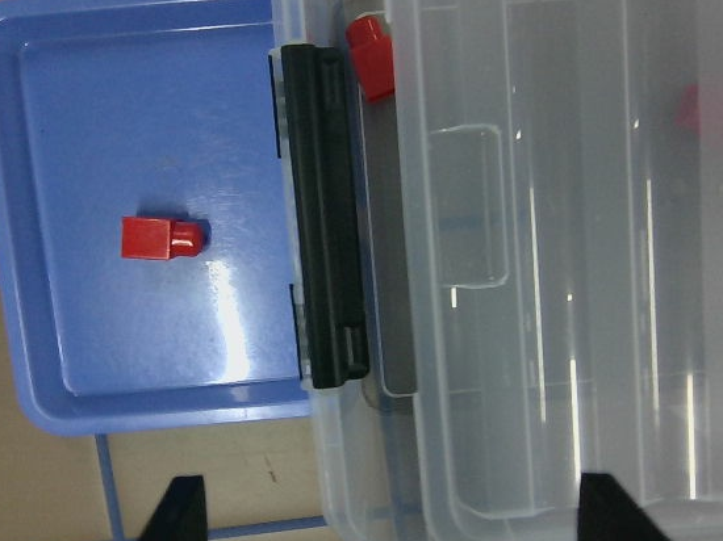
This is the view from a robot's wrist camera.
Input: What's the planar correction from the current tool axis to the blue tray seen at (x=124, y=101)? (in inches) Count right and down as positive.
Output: [-7, -6]
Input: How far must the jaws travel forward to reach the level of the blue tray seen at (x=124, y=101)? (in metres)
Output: 0.33
